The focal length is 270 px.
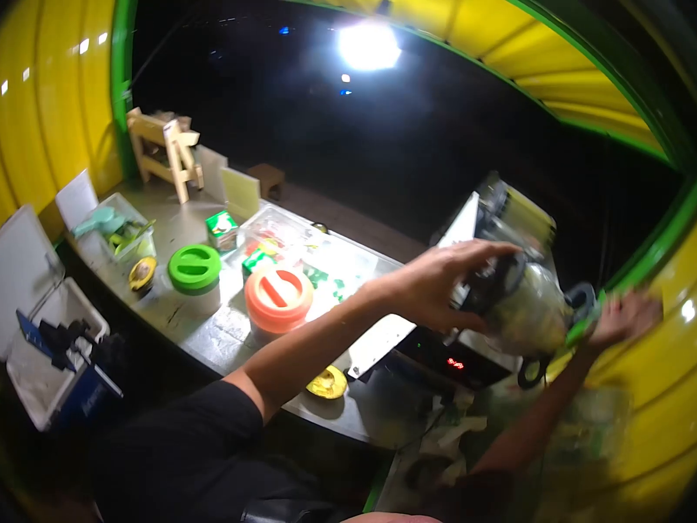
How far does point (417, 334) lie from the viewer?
411 millimetres

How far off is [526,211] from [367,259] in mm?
480

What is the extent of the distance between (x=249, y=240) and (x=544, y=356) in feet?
2.539

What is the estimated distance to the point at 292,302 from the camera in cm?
50.2

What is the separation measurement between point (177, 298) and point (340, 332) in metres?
0.578

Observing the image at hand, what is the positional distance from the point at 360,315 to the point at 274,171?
224.3cm

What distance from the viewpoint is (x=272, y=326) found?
0.485 m

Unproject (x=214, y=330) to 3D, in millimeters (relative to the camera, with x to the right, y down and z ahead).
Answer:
(-343, 180, 616)

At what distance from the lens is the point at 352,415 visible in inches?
23.23

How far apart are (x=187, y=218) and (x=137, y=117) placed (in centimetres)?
43.3

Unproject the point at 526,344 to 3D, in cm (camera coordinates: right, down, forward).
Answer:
(22.6, 10.7, 27.6)

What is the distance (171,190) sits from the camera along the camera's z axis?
0.854 metres

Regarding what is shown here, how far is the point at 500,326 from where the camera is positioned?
282mm

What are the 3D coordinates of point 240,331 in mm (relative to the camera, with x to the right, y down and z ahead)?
(-282, 184, 648)

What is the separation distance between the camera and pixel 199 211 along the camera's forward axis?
34.17 inches

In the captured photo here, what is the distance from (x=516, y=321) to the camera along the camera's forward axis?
27.2cm

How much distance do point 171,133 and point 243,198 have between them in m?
0.326

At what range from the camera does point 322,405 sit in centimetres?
58.3
